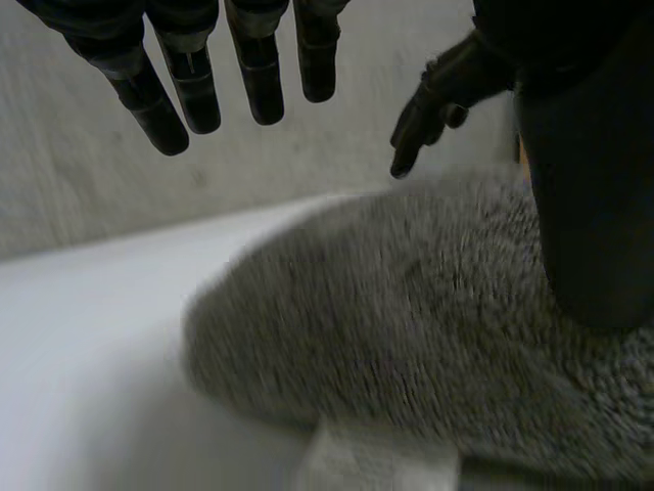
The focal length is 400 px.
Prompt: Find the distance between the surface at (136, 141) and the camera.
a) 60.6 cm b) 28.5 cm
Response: a

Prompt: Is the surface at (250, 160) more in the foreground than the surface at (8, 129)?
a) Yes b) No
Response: b

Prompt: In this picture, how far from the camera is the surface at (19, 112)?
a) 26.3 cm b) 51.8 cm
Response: b

